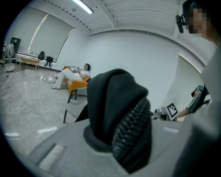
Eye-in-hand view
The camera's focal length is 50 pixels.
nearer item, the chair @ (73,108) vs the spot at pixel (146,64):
the chair @ (73,108)
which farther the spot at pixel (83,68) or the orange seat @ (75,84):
the spot at pixel (83,68)
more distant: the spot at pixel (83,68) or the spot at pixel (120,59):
the spot at pixel (83,68)
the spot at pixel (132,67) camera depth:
114.4 centimeters
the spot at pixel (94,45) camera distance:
184.3 centimeters
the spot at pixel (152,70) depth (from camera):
94.5 centimeters
